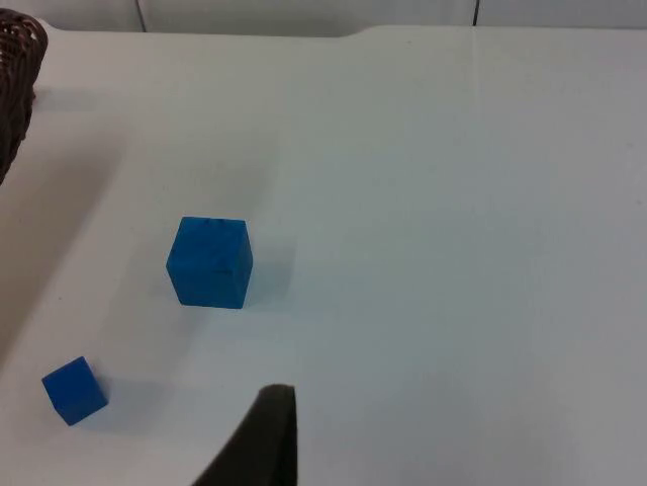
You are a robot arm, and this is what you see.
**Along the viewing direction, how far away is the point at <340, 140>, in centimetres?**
59.5 cm or so.

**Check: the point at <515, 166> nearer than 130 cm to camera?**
yes

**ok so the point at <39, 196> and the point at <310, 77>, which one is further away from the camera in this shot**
Probably the point at <310, 77>.

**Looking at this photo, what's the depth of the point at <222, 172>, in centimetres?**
57.1 cm, roughly.

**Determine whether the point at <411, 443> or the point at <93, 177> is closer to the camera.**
The point at <411, 443> is in front.

